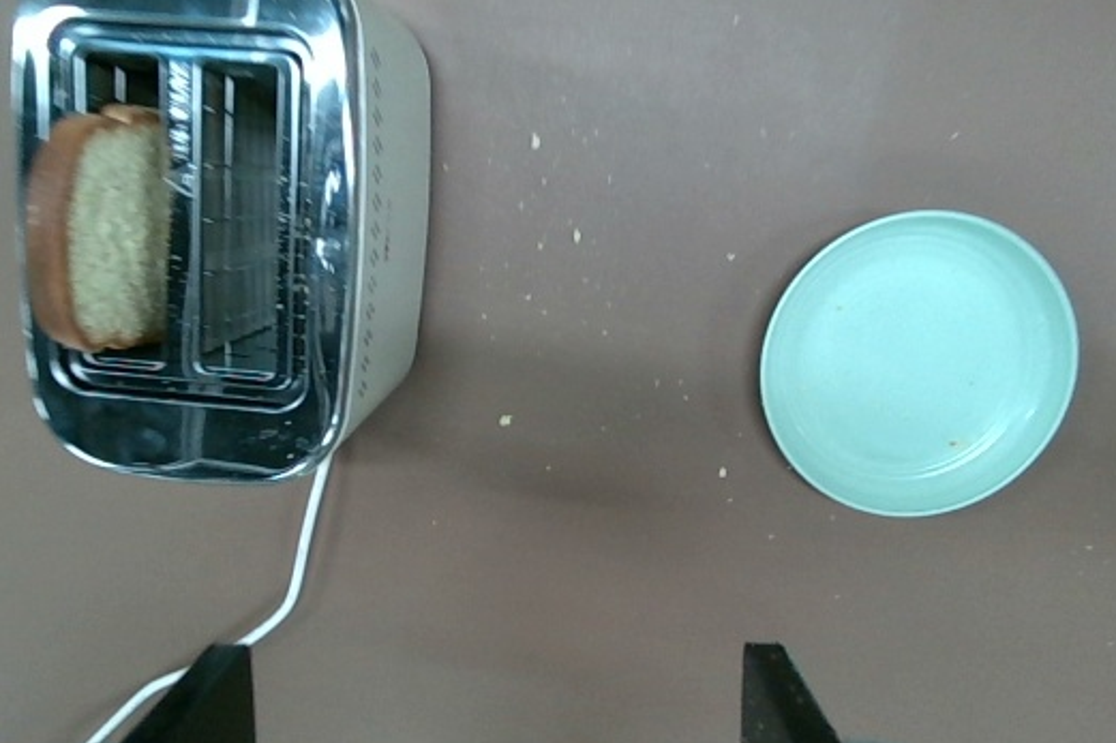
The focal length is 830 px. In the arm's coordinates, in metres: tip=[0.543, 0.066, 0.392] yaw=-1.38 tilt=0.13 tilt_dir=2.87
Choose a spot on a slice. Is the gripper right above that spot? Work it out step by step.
Slice: at (97, 178)
Where the gripper would land: (571, 319)
Error right in the image ≈ -0.184 m
Error up in the image ≈ 0.098 m
Image right, in the arm's axes = (cos(yaw), sin(yaw)) = (cos(-1.38), sin(-1.38)) = (0.190, -0.982)
Image up, in the arm's axes = (-sin(yaw), cos(yaw)) = (0.982, 0.190)
Move = error right * image right + error up * image up = -0.184 * (0.190, -0.982) + 0.098 * (0.982, 0.190) = (0.061, 0.199) m
Goal = tip + move = (0.543, 0.066) + (0.061, 0.199) = (0.604, 0.265) m
Distance to move = sqrt(0.061^2 + 0.199^2) = 0.208 m
Lined up (within 0.02 m)? 0.208 >= 0.02, so no
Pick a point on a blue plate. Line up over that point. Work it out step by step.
Blue plate: at (920, 358)
Where the gripper would land: (571, 319)
Error right in the image ≈ 0.225 m
Error up in the image ≈ -0.028 m
Image right, in the arm's axes = (cos(yaw), sin(yaw)) = (cos(-1.38), sin(-1.38)) = (0.190, -0.982)
Image up, in the arm's axes = (-sin(yaw), cos(yaw)) = (0.982, 0.190)
Move = error right * image right + error up * image up = 0.225 * (0.190, -0.982) + (-0.028) * (0.982, 0.190) = (0.015, -0.226) m
Goal = tip + move = (0.543, 0.066) + (0.015, -0.226) = (0.558, -0.160) m
Distance to move = sqrt(0.015^2 + (-0.226)^2) = 0.226 m
Lined up to begin with (within 0.02 m)? 0.226 >= 0.02, so no
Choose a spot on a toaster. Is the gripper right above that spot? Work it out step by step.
Toaster: at (285, 86)
Where the gripper would land: (571, 319)
Error right in the image ≈ -0.112 m
Error up in the image ≈ 0.134 m
Image right, in the arm's axes = (cos(yaw), sin(yaw)) = (cos(-1.38), sin(-1.38)) = (0.190, -0.982)
Image up, in the arm's axes = (-sin(yaw), cos(yaw)) = (0.982, 0.190)
Move = error right * image right + error up * image up = -0.112 * (0.190, -0.982) + 0.134 * (0.982, 0.190) = (0.110, 0.135) m
Goal = tip + move = (0.543, 0.066) + (0.110, 0.135) = (0.653, 0.201) m
Distance to move = sqrt(0.110^2 + 0.135^2) = 0.174 m
Lined up (within 0.02 m)? 0.174 >= 0.02, so no
